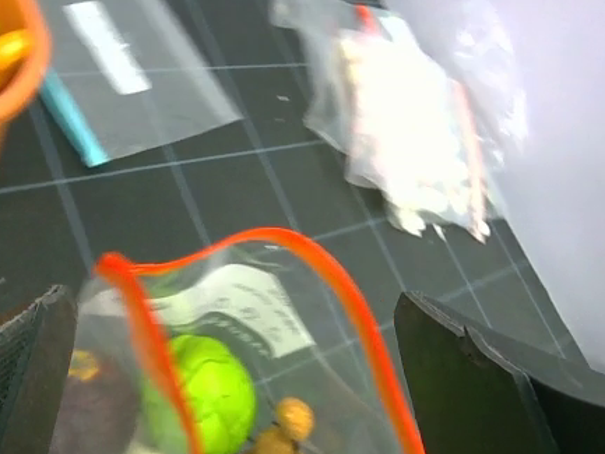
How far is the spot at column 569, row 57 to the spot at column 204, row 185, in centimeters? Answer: 50.8 centimeters
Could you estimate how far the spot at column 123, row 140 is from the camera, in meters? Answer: 0.489 meters
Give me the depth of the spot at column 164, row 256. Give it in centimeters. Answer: 46.4 centimeters
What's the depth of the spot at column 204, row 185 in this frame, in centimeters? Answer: 52.0 centimeters
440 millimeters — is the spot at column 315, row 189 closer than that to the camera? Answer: no
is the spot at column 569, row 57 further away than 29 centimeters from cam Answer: yes
